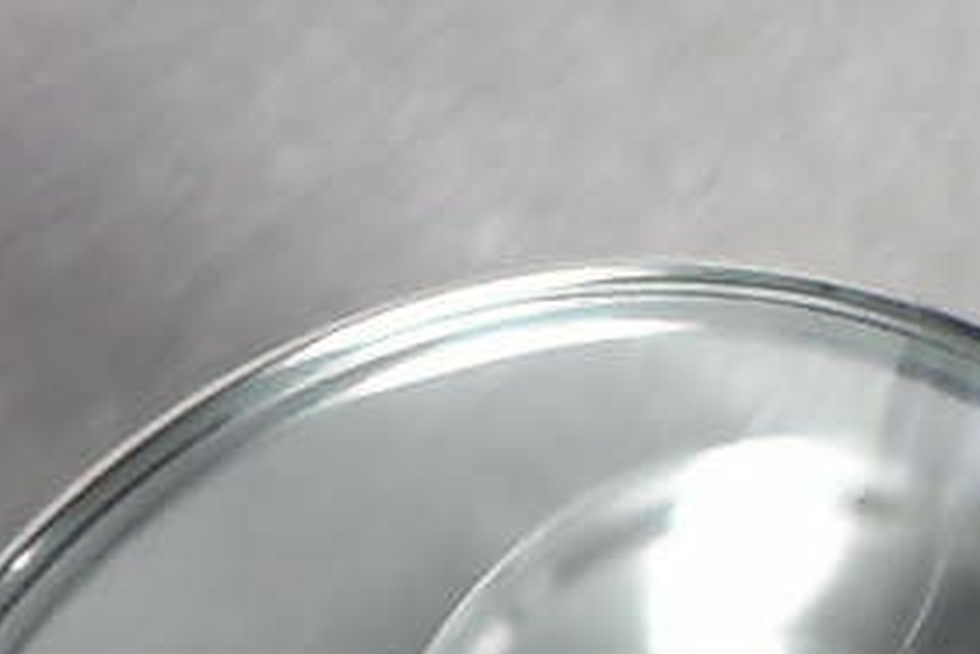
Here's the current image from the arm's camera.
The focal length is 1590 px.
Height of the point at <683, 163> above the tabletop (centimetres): 0.0
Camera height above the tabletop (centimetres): 40.6
